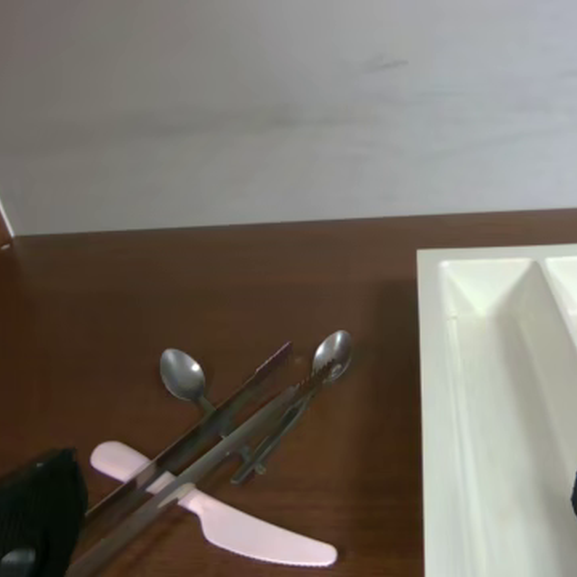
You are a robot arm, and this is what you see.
**Question:** Is the white plastic utensil seen at <238, 531> less than 31 cm from the gripper's fingertips?
[A] No [B] Yes
**Answer:** [B] Yes

